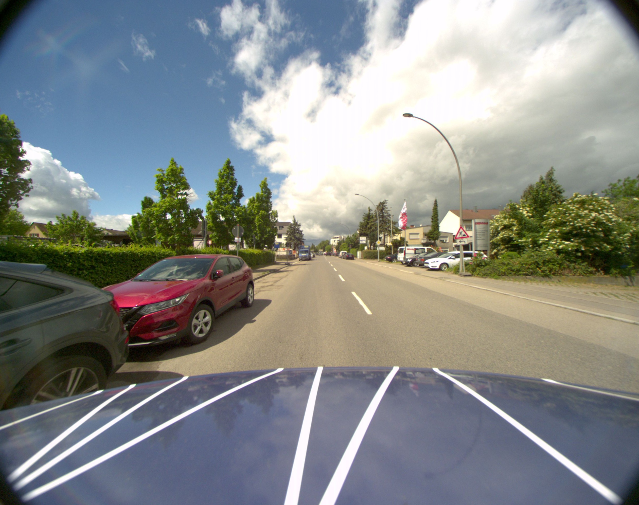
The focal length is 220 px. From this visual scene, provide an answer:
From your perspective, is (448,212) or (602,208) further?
(448,212)

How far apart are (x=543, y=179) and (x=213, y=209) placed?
134ft

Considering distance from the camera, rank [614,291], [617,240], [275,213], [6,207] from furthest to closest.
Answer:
[275,213] → [617,240] → [614,291] → [6,207]

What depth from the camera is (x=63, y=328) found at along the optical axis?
6.34 ft

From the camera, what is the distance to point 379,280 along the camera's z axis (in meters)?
12.6

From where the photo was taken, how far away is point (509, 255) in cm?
1436

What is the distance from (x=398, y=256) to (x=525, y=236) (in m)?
12.0

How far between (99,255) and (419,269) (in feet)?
63.7

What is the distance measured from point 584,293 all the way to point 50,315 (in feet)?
45.9

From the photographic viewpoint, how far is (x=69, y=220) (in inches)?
1302

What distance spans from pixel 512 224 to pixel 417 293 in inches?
548

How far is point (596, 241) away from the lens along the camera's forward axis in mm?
11620

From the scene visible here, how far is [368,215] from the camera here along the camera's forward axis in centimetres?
5335

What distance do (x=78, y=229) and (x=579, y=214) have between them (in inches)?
2132

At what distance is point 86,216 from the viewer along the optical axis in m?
35.5

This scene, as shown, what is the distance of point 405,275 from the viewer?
1560cm

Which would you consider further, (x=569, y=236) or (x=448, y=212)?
(x=448, y=212)

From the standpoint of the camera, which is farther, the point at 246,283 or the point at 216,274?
the point at 246,283

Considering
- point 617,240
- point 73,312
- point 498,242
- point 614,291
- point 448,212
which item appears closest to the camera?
point 73,312

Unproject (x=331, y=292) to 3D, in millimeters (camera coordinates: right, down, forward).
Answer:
(436, 1546, 9242)

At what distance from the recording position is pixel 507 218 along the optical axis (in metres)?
18.0

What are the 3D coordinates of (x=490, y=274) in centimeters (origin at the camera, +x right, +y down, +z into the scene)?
(899, 105, 1187)

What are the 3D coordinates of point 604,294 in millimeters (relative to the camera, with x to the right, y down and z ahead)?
(10371, 1452, 8196)
